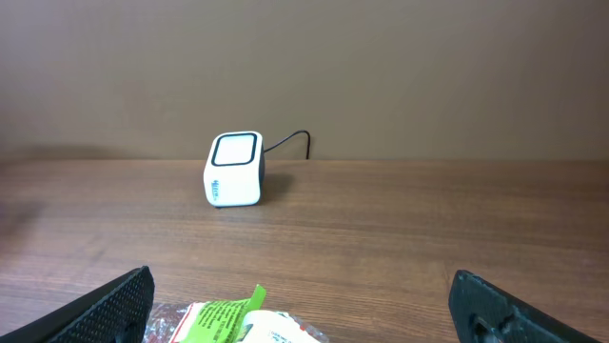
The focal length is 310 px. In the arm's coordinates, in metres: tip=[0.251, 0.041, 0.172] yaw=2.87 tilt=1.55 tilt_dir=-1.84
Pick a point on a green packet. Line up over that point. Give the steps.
Green packet: pixel (210, 324)
Going straight down, the gripper lands: below the image
Gap right in the image ≈ -0.089 m
Gap up in the image ≈ 0.107 m
Image right, in the arm's axes = (cos(yaw), sin(yaw)) = (cos(2.87), sin(2.87)) = (-0.963, 0.268)
Image up, in the arm's axes = (-sin(yaw), cos(yaw)) = (-0.268, -0.963)
Move = gap right × image right + gap up × image up = -0.089 × (-0.963, 0.268) + 0.107 × (-0.268, -0.963) = (0.057, -0.127) m
Target = tip + move = (0.251, 0.041) + (0.057, -0.127) = (0.308, -0.086) m
Length of the move = √(0.057² + (-0.127)²) = 0.139 m
Lined up already (within 0.02 m)? 0.139 ≥ 0.02, so no
